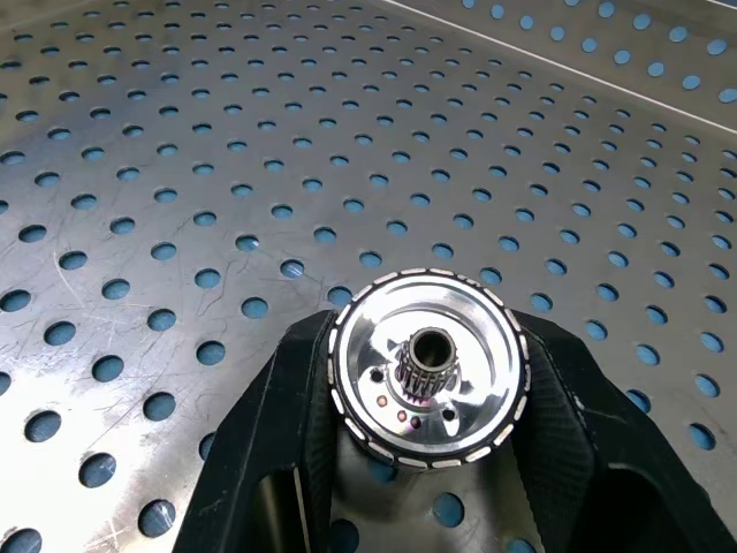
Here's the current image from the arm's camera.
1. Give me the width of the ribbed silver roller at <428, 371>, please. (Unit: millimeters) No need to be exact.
37 mm
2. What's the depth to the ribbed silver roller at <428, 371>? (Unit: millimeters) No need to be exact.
75 mm
